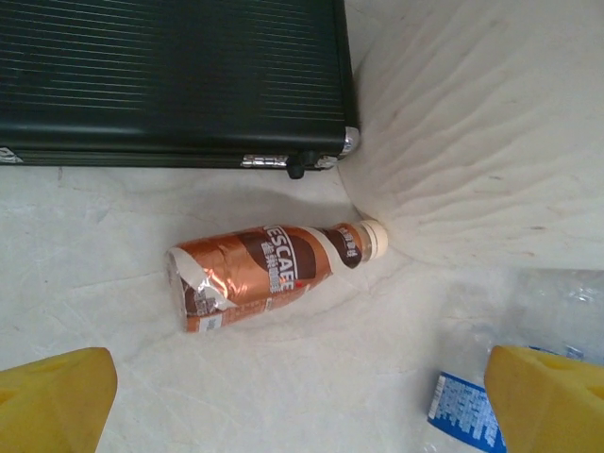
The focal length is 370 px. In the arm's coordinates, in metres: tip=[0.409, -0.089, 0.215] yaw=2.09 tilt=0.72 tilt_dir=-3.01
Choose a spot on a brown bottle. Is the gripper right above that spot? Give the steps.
Brown bottle: at (231, 277)
Where the gripper would land: (223, 329)
Error right in the image ≈ 0.001 m
Error up in the image ≈ 0.032 m
Image right, in the arm's axes = (cos(yaw), sin(yaw)) = (cos(2.09), sin(2.09)) = (-0.496, 0.868)
Image up, in the arm's axes = (-sin(yaw), cos(yaw)) = (-0.868, -0.496)
Move = error right × image right + error up × image up = 0.001 × (-0.496, 0.868) + 0.032 × (-0.868, -0.496) = (-0.028, -0.015) m
Target = tip + move = (0.409, -0.089) + (-0.028, -0.015) = (0.381, -0.104) m
Length of the move = √((-0.028)² + (-0.015)²) = 0.032 m
Lined up (within 0.02 m)? 0.032 ≥ 0.02, so no
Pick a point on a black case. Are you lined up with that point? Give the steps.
Black case: at (223, 84)
Where the gripper would land: (223, 329)
Error right in the image ≈ -0.009 m
Error up in the image ≈ 0.155 m
Image right, in the arm's axes = (cos(yaw), sin(yaw)) = (cos(2.09), sin(2.09)) = (-0.496, 0.868)
Image up, in the arm's axes = (-sin(yaw), cos(yaw)) = (-0.868, -0.496)
Move = error right × image right + error up × image up = -0.009 × (-0.496, 0.868) + 0.155 × (-0.868, -0.496) = (-0.130, -0.085) m
Target = tip + move = (0.409, -0.089) + (-0.130, -0.085) = (0.279, -0.174) m
Length of the move = √((-0.130)² + (-0.085)²) = 0.155 m
Lined up (within 0.02 m)? 0.155 ≥ 0.02, so no
